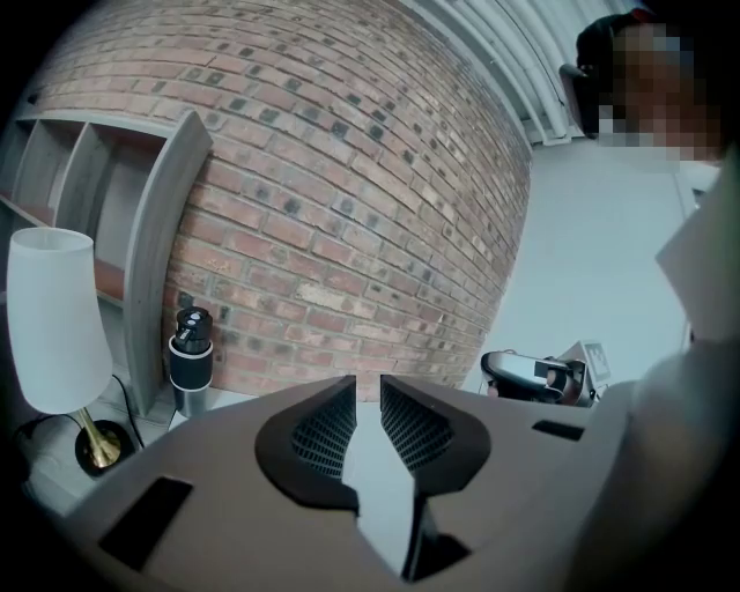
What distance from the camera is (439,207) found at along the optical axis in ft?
1.74

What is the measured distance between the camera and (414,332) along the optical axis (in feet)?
2.02

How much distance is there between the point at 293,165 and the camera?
32.3 cm

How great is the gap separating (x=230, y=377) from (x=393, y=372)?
53.7cm

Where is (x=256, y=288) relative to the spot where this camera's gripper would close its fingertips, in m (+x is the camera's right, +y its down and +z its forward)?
(-0.264, -0.064, 0.248)

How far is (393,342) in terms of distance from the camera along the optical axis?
584mm

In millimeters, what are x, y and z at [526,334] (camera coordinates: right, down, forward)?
(885, 234, 769)

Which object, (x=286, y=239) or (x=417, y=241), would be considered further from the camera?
(x=417, y=241)

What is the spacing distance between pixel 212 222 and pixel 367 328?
1.573ft

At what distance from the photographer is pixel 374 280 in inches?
19.19

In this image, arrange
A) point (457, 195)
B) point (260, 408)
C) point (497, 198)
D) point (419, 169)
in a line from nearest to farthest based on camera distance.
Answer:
point (260, 408) → point (419, 169) → point (457, 195) → point (497, 198)

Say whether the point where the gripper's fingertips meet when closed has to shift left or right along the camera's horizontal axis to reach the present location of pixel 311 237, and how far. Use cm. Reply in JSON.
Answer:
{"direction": "left", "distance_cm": 14.1}

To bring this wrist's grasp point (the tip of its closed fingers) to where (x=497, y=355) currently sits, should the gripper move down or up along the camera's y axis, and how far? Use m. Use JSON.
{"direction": "down", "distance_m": 0.022}

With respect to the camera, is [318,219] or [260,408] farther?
[318,219]

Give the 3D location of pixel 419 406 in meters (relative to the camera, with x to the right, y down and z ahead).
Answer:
(0.024, 0.055, 0.074)

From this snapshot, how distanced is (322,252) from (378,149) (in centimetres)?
32.2

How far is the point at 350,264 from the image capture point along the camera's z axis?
0.45 metres

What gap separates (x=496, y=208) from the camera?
2.249 feet

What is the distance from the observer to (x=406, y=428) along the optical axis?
8.2 centimetres

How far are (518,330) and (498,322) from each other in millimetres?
126

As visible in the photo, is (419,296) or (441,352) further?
(441,352)

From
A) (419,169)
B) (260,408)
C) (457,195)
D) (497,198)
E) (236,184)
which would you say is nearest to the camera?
(260,408)

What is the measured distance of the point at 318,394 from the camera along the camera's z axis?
0.274ft

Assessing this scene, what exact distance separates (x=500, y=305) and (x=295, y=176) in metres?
1.18

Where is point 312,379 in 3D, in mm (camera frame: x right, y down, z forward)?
(-168, 261, 480)

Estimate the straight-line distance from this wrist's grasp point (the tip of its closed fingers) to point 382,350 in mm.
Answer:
483

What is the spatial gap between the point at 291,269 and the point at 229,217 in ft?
0.59
